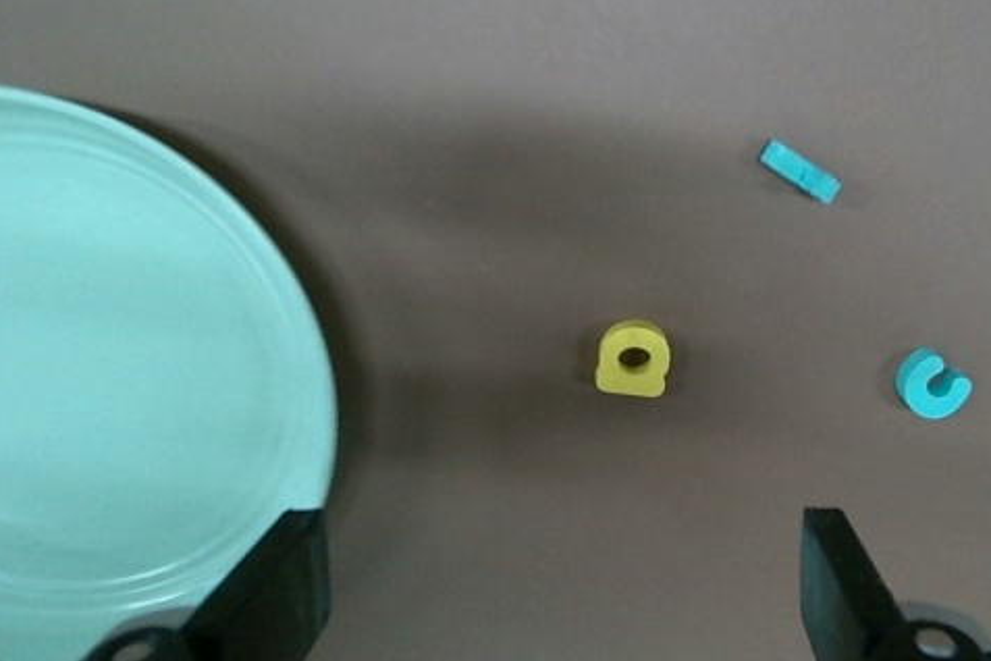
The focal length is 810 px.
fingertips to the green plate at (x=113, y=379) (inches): 7.4
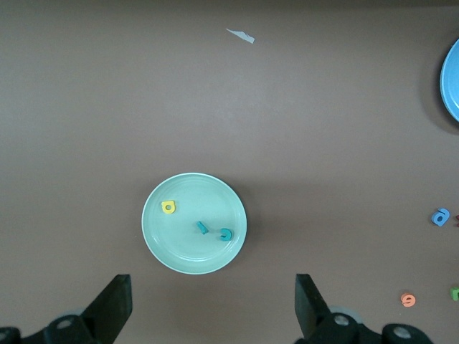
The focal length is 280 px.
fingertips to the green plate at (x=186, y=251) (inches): 15.7
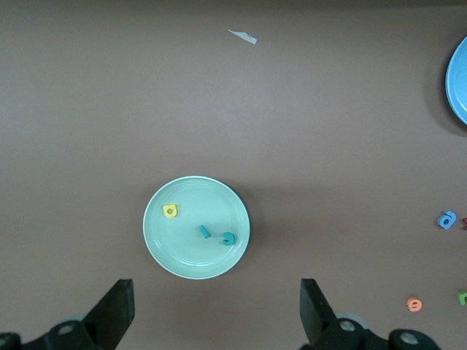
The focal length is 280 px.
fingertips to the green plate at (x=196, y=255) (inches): 15.7
